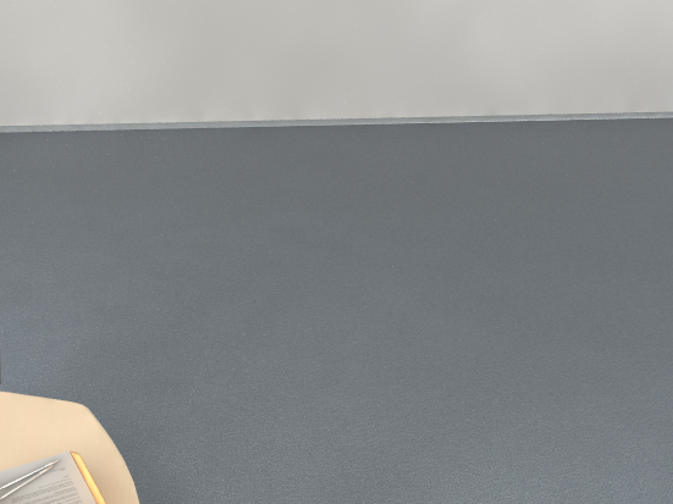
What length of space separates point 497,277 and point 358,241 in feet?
2.42

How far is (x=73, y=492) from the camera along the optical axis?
251 cm

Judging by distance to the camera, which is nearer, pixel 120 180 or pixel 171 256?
pixel 171 256

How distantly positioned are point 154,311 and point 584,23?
11.5ft

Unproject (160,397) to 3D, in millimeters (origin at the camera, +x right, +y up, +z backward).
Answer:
(-676, -560, -4206)

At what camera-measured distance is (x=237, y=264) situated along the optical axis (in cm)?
516

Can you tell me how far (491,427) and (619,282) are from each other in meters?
1.37

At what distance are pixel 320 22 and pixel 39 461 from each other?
4.37 metres

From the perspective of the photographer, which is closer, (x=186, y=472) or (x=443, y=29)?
(x=186, y=472)

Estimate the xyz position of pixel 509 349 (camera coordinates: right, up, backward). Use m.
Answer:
(0.73, -0.41, -4.56)

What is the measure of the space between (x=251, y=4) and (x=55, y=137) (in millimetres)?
1403

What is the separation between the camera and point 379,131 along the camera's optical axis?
22.1 feet

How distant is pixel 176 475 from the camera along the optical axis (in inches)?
150

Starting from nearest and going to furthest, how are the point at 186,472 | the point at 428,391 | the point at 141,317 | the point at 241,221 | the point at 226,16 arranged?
the point at 186,472, the point at 428,391, the point at 141,317, the point at 241,221, the point at 226,16

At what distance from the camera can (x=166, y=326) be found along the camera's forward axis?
4660mm

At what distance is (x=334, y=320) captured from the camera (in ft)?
15.5

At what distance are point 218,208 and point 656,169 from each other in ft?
8.51

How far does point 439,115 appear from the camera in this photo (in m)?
6.89

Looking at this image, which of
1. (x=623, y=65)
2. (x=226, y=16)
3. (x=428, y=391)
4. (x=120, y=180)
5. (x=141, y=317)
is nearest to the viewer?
(x=428, y=391)

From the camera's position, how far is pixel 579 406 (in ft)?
13.8

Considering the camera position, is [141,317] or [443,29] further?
[443,29]

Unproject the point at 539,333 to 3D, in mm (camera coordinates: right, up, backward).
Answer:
(880, -355, -4675)

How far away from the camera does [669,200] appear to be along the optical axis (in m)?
5.93
